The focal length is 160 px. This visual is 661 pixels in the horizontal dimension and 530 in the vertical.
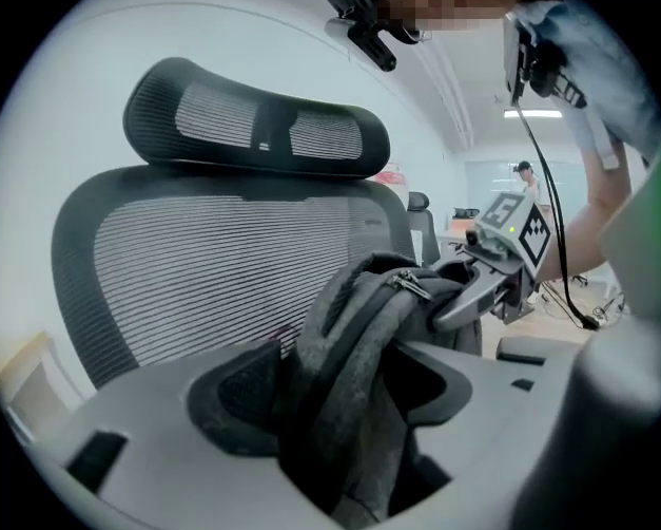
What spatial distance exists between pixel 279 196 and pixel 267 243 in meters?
0.062

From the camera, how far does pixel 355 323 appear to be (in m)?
0.100

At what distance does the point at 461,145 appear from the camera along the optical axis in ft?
7.822

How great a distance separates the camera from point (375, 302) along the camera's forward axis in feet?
0.286

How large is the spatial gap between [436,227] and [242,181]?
2.276 m

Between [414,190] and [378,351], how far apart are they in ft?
5.240

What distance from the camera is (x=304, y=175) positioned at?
204 millimetres

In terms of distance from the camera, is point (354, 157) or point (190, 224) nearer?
point (190, 224)

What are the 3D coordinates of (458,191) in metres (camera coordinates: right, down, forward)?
(2.666, -1.539, 2.631)

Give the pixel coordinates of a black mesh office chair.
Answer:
(226, 280)

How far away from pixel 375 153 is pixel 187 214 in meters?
0.283

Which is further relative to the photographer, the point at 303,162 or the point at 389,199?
the point at 389,199

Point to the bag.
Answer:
(352,342)

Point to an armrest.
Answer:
[532,348]

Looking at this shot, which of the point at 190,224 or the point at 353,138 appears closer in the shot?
the point at 190,224

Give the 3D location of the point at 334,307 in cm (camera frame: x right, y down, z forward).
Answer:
(0.3, 3.0, 10.8)

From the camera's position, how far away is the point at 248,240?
0.162 m

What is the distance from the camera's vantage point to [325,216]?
225 millimetres

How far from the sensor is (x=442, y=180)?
1.988 metres

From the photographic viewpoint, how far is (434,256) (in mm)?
1124
